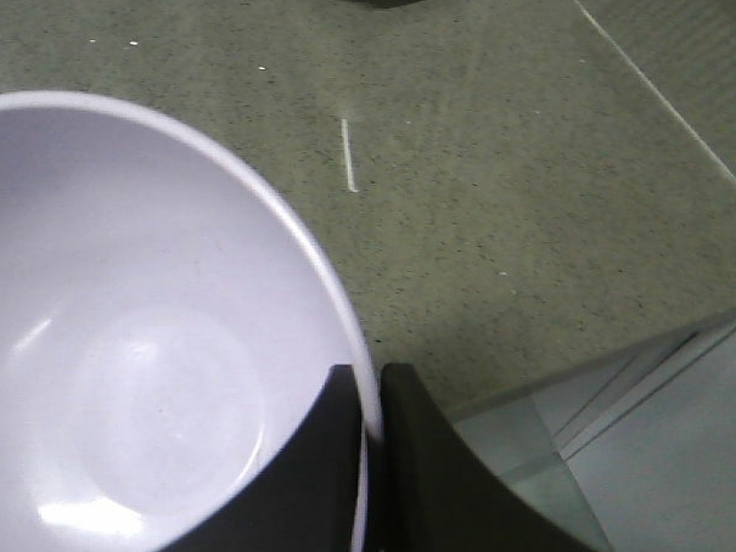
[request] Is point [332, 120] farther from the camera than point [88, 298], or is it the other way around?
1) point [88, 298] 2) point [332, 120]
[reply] 2
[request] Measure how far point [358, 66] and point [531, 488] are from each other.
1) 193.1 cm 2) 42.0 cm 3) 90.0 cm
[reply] 3
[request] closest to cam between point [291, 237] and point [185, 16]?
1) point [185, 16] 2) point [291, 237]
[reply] 2
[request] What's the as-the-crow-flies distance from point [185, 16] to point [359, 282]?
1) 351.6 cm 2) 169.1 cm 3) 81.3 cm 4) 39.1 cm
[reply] 4
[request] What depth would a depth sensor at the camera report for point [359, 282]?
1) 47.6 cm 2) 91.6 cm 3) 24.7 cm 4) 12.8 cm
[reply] 1
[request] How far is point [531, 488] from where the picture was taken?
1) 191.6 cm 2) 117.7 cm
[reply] 2
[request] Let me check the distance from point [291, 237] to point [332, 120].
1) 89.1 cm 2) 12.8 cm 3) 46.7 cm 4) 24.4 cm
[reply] 3
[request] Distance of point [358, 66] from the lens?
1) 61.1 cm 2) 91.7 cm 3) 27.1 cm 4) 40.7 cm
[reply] 1
